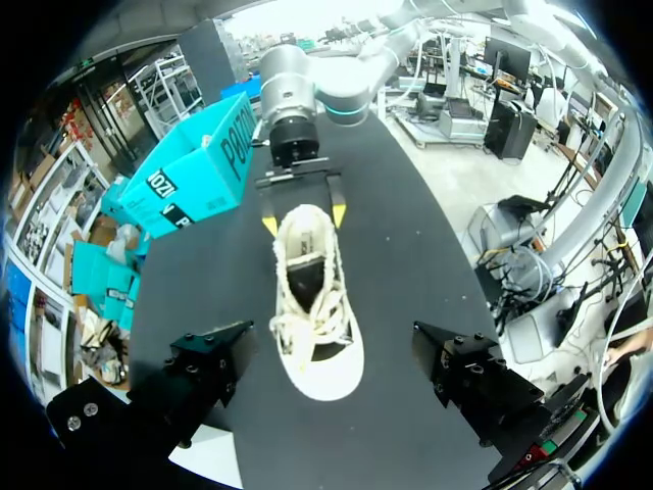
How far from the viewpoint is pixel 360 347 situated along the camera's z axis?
0.216 m

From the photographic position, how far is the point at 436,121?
1738 mm

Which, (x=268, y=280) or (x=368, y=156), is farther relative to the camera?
(x=368, y=156)

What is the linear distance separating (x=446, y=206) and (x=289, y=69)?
1276mm

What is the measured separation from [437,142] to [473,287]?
1802 millimetres

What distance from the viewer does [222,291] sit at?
1.046ft

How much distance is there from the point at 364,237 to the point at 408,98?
2964 mm

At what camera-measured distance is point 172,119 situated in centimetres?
240.1

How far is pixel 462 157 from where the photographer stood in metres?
1.527

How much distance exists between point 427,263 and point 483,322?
0.123m

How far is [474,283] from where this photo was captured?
0.268 meters

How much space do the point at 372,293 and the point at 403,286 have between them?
0.144 feet

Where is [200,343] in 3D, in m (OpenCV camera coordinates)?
(-0.050, 0.035, 0.065)

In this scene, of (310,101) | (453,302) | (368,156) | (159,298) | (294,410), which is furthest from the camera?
(368,156)

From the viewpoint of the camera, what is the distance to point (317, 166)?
12.25 inches

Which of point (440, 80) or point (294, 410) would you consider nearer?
point (294, 410)

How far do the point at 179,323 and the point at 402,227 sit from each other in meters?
0.422

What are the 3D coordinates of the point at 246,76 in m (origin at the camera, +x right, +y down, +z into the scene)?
(-0.685, -1.386, 1.185)

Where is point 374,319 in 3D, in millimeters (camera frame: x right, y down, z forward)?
(55, 88, 267)

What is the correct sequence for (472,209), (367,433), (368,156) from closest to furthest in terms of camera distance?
(367,433), (368,156), (472,209)

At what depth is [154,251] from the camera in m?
0.401

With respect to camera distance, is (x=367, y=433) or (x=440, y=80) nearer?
(x=367, y=433)

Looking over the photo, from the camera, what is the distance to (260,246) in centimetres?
35.6
